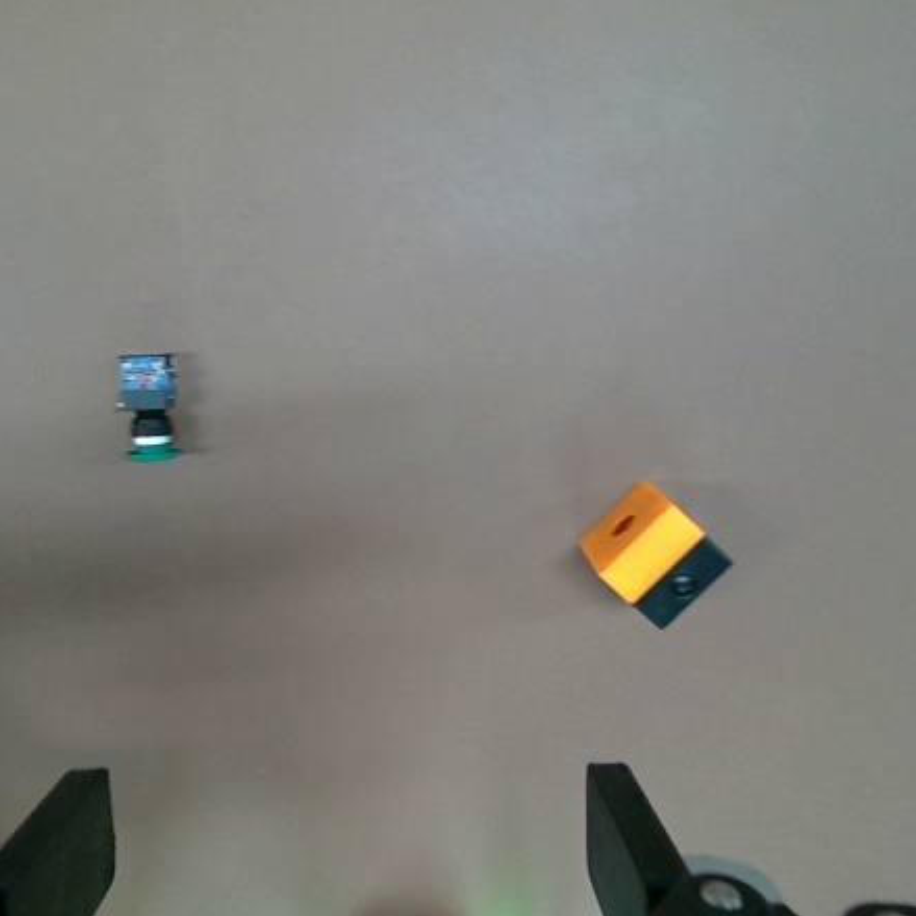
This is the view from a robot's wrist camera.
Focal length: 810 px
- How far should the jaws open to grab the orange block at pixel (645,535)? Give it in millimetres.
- It measures about 72mm.
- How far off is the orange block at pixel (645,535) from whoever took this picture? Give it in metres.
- Roughly 0.563m.
